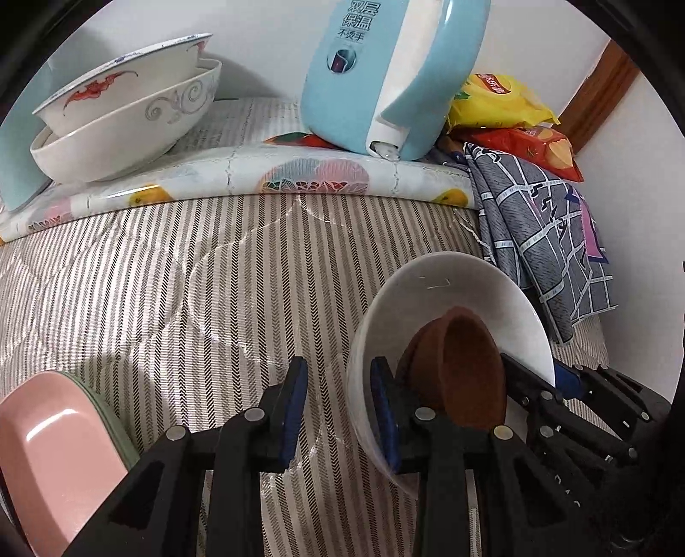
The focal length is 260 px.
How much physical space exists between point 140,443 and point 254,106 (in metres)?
0.331

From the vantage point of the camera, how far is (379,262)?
180 mm

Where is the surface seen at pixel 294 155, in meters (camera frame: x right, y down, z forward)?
(-0.031, -0.100, 0.165)

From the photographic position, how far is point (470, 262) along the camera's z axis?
4.86 inches

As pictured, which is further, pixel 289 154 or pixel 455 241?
pixel 455 241

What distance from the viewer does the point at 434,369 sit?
0.092 m

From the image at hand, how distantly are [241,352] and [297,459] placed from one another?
6.6cm

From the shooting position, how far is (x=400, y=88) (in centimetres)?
13.2

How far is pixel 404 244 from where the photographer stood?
0.192 m

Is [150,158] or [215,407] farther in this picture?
[150,158]

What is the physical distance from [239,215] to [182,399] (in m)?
0.125

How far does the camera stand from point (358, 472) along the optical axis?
123 mm

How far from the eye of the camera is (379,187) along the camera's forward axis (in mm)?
185

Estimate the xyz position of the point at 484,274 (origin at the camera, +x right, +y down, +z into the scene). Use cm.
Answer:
(7.9, -1.3, 12.7)

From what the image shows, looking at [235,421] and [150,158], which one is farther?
[150,158]

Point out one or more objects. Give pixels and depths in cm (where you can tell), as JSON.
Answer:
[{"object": "white bowl", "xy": [449, 291], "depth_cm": 13.4}, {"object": "pink plate", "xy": [55, 450]}, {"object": "brown bowl", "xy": [462, 369], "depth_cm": 12.0}]

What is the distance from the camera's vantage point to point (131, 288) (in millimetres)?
131

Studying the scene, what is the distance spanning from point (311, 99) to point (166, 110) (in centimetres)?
12.8
